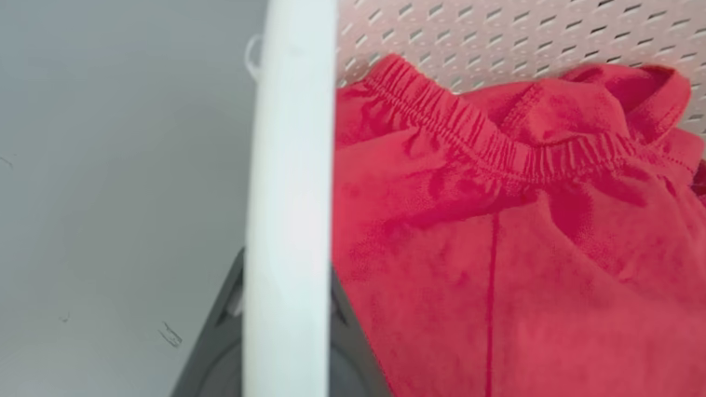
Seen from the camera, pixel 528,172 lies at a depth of 0.165 m.
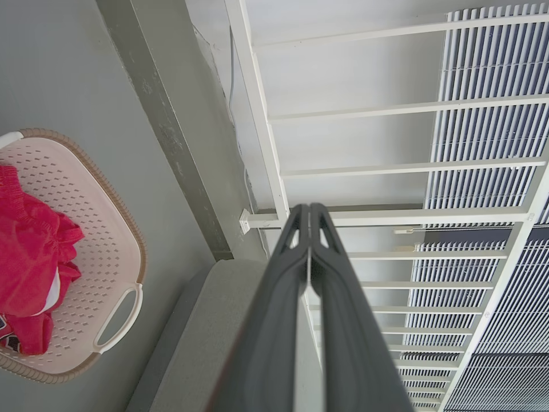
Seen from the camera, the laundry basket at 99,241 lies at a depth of 0.478 m.
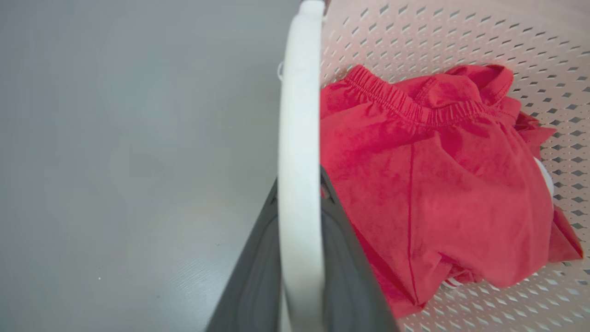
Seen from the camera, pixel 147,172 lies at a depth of 0.209 m.
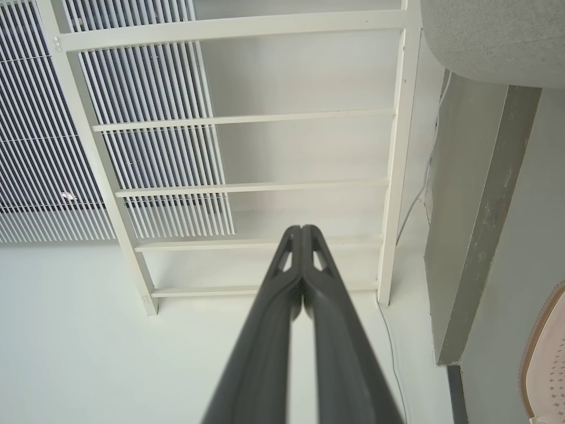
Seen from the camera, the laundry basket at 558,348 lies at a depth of 0.410 m.
